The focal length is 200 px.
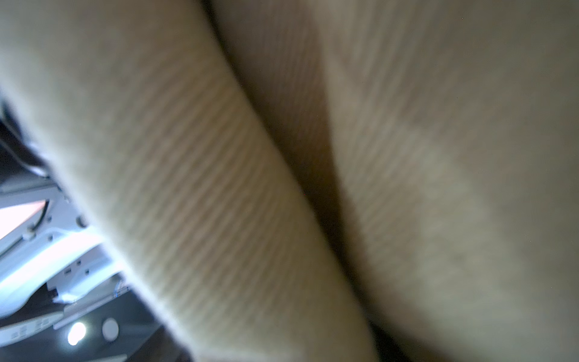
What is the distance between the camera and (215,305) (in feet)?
0.152

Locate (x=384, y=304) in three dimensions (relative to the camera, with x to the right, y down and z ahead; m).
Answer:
(0.028, 0.033, 0.056)

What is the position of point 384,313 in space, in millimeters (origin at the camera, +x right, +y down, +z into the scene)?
(29, 36, 58)

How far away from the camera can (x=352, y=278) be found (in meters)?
0.060

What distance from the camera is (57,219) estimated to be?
0.191 m

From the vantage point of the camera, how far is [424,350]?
5.6cm

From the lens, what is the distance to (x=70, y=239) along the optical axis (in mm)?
213

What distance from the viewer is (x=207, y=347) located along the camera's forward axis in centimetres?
5.0

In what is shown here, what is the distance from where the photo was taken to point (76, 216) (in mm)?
193

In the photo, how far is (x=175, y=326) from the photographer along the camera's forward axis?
49mm

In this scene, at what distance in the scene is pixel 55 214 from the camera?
0.191 m
